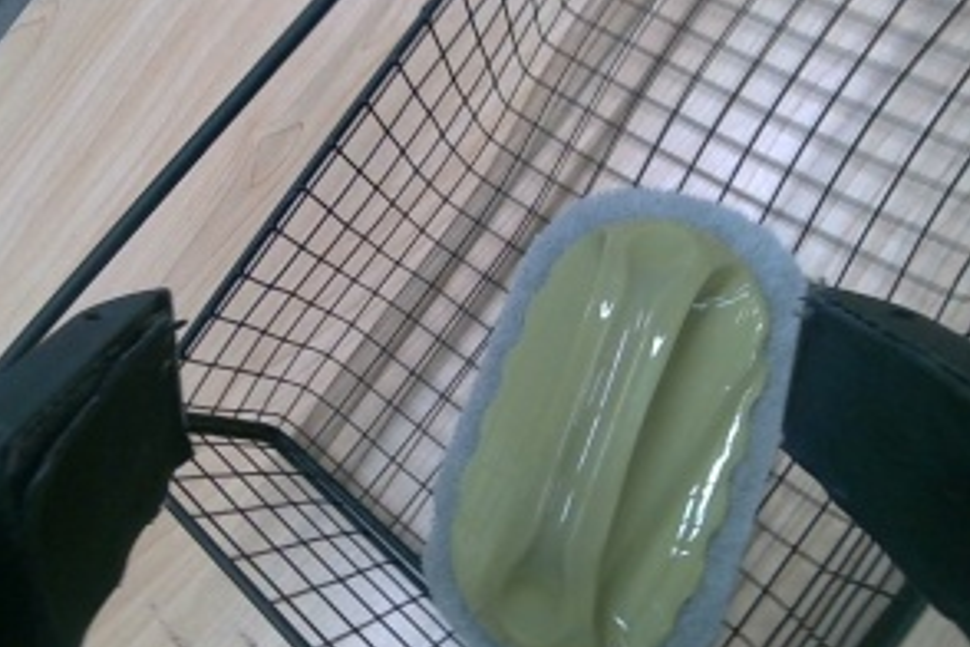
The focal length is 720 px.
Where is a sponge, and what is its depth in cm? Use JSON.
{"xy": [608, 467], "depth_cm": 16.0}
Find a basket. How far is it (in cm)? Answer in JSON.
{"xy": [806, 54], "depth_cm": 21.8}
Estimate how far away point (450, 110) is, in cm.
25.5
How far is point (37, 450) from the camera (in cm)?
6.4
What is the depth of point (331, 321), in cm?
24.6
